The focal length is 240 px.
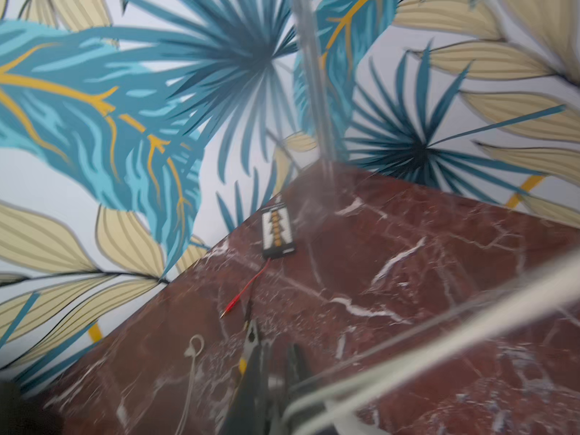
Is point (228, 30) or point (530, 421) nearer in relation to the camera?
point (530, 421)

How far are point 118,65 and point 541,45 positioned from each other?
0.606m

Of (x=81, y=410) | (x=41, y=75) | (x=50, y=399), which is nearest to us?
(x=41, y=75)

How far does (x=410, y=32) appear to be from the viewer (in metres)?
0.442

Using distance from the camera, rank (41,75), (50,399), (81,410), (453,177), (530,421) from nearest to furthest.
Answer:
(530,421)
(41,75)
(81,410)
(50,399)
(453,177)

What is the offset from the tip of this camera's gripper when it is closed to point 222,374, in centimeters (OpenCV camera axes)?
(-9.5, 16.9, 26.2)

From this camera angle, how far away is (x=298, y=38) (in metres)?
0.569

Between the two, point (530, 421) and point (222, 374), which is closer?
point (530, 421)

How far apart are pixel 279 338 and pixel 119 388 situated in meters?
0.271

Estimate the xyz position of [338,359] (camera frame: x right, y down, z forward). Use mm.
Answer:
(65, 182, 341)

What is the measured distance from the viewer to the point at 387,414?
289mm

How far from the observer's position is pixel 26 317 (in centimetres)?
36.4

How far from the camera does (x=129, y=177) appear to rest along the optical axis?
1.352 feet

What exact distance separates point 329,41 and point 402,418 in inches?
25.35

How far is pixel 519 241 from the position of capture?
40.3 centimetres

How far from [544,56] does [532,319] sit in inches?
13.14

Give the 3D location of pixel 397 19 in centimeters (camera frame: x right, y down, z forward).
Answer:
(18.9, -32.9, 44.3)

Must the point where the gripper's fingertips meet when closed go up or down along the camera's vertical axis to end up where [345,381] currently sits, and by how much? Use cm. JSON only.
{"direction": "down", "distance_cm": 14.8}

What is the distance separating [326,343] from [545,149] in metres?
0.456

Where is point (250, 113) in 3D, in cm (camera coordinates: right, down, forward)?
(-9.1, -22.0, 54.5)

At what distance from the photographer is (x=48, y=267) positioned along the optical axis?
36.6cm

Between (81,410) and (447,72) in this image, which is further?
(447,72)

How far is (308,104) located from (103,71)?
0.459m

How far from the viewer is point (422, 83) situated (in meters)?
0.477

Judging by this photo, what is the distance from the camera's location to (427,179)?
59.4cm

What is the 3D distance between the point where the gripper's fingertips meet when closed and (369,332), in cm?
30.4

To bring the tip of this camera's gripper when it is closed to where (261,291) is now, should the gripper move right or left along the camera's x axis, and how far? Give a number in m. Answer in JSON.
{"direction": "left", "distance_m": 0.048}
